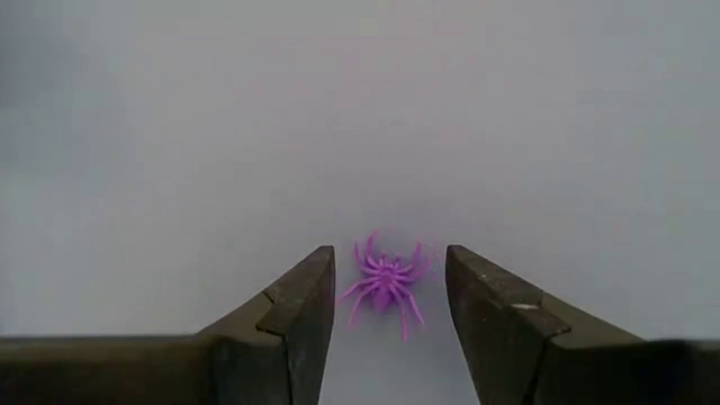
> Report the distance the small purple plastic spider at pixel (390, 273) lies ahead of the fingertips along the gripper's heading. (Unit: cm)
Roughly 0.8 centimetres.
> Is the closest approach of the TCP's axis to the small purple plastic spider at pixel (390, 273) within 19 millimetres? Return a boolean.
True
